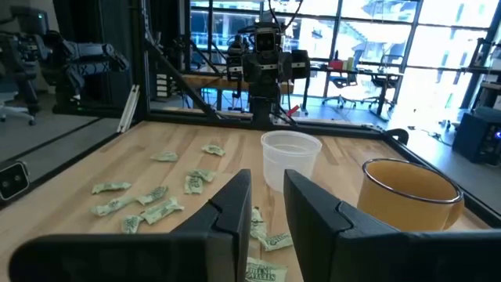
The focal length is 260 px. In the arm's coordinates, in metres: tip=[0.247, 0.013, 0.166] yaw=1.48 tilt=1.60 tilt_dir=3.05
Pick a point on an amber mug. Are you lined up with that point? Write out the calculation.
Amber mug: pixel (411, 198)
Spot straight below the gripper: below the picture
Gap right in the picture: about 0.172 m
Gap up in the picture: about 0.144 m
Picture right, in the arm's axes = (cos(yaw), sin(yaw)) = (cos(1.48), sin(1.48)) = (0.091, 0.996)
Picture up, in the arm's axes = (-sin(yaw), cos(yaw)) = (-0.996, 0.091)
Move = gap right * picture right + gap up * picture up = 0.172 * (0.091, 0.996) + 0.144 * (-0.996, 0.091) = (-0.128, 0.184) m
Goal = tip + move = (0.247, 0.013) + (-0.128, 0.184) = (0.119, 0.197) m
Distance to move = sqrt((-0.128)^2 + 0.184^2) = 0.224 m
Lined up (within 0.02 m)? 0.224 >= 0.02, so no
